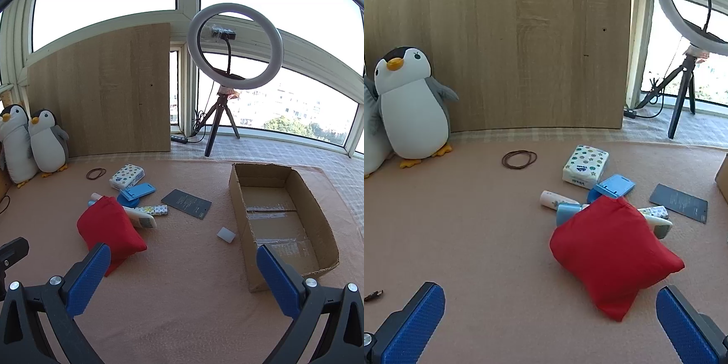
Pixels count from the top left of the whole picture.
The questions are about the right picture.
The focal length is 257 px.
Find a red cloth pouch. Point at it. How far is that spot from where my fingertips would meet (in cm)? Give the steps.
Where the fingertips would meet: pixel (550, 276), depth ≈ 13.1 cm
Red cloth pouch: pixel (614, 251), depth ≈ 25.4 cm
Ahead = object depth - fingertip depth = 25.4 - 13.1 = 12.3 cm
Right of the fingertips ≈ 6.5 cm
Down from the fingertips ≈ 0.9 cm
Total distance = √(ahead² + right² + down²) = √(12.3² + 6.5² + 0.9²) = 13.9 cm
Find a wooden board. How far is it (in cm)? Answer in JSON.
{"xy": [495, 34], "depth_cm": 38.6}
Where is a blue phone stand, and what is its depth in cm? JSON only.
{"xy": [612, 188], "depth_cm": 36.3}
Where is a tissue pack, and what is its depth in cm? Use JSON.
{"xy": [584, 166], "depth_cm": 38.0}
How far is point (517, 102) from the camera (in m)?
0.473
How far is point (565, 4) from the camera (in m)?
0.356
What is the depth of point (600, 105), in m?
0.483
